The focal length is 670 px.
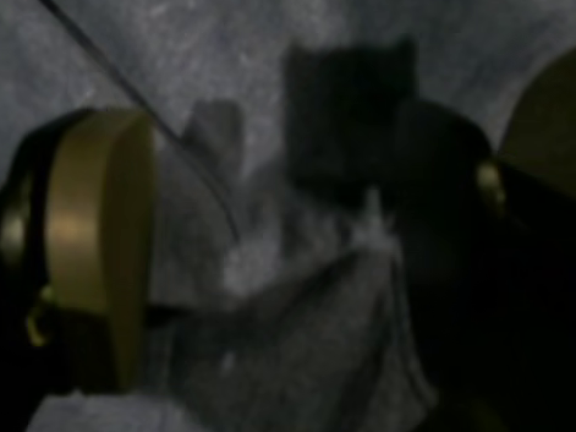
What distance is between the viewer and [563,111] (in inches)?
9.03

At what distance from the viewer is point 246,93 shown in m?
0.14

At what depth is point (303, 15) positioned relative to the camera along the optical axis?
0.476ft

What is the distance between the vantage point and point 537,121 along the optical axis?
228 mm

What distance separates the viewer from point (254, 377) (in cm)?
16.1

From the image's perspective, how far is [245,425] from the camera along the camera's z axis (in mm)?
162
